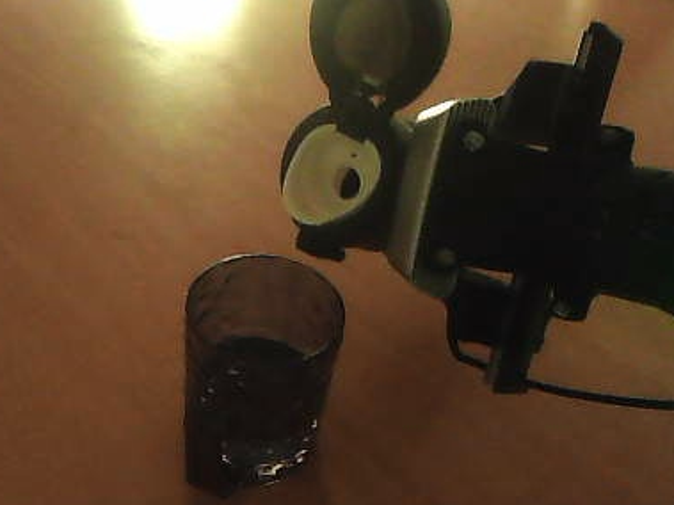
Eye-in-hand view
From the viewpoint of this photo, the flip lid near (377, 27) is 331 millimeters away.
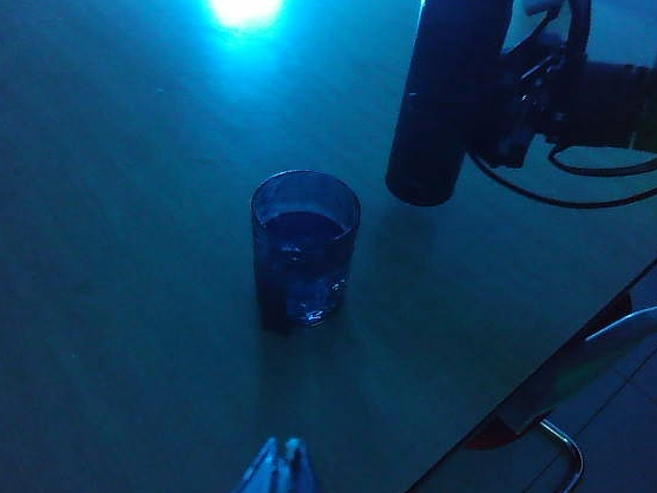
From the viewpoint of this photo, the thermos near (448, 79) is 394 millimeters away.
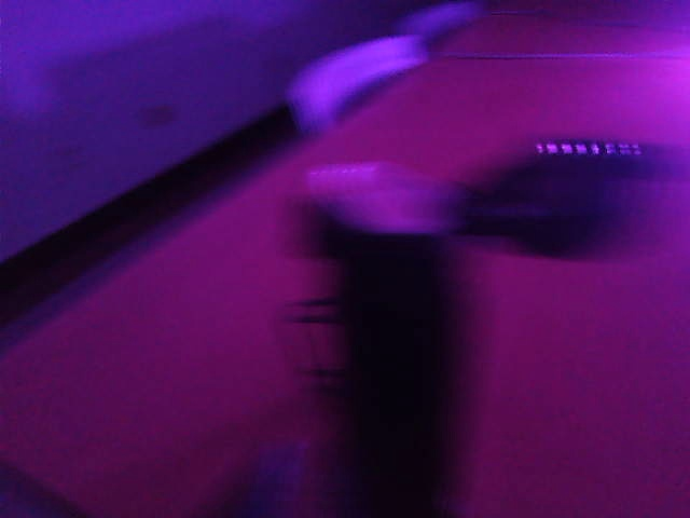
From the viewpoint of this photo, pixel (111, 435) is 359 millimeters away.
